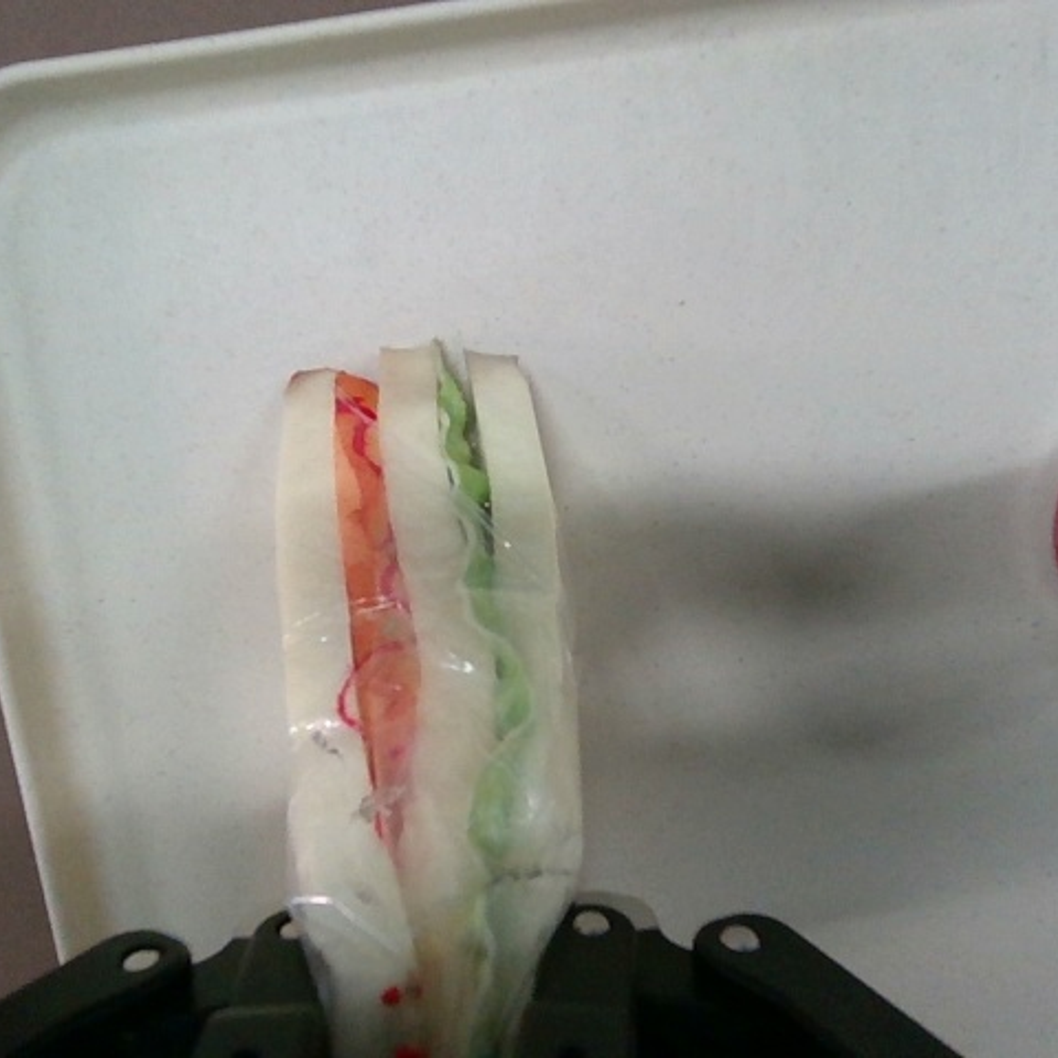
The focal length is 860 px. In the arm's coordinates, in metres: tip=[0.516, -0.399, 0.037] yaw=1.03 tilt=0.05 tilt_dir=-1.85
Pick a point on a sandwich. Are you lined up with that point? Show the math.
Sandwich: pixel (437, 984)
Where the gripper would land: (461, 746)
Gap right in the picture ≈ 0.005 m, ignoring height (the point only appears left of the landing spot because of the viewpoint)
Gap up in the picture ≈ 0.010 m, ignoring height (the point only appears below the landing spot because of the viewpoint)
Picture right, in the arm's axes = (cos(yaw), sin(yaw)) = (cos(1.03), sin(1.03)) = (0.515, 0.857)
Picture up, in the arm's axes = (-sin(yaw), cos(yaw)) = (-0.857, 0.515)
Move = gap right × picture right + gap up × picture up = 0.005 × (0.515, 0.857) + 0.010 × (-0.857, 0.515) = (-0.006, 0.009) m
New position = tip + move = (0.516, -0.399) + (-0.006, 0.009) = (0.510, -0.390) m
Distance to move = √((-0.006)² + 0.009²) = 0.011 m
Lined up (within 0.02 m)? 0.011 < 0.02, so yes
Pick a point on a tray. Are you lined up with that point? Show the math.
Tray: pixel (790, 265)
Where the gripper would land: (461, 746)
Gap right in the picture ≈ 0.069 m
Gap up in the picture ≈ 0.104 m
Picture right, in the arm's axes = (cos(yaw), sin(yaw)) = (cos(1.03), sin(1.03)) = (0.515, 0.857)
Picture up, in the arm's axes = (-sin(yaw), cos(yaw)) = (-0.857, 0.515)
Move = gap right × picture right + gap up × picture up = 0.069 × (0.515, 0.857) + 0.104 × (-0.857, 0.515) = (-0.054, 0.113) m
New position = tip + move = (0.516, -0.399) + (-0.054, 0.113) = (0.462, -0.286) m
Distance to move = √((-0.054)² + 0.113²) = 0.125 m
Lined up (within 0.02 m)? 0.125 ≥ 0.02, so no
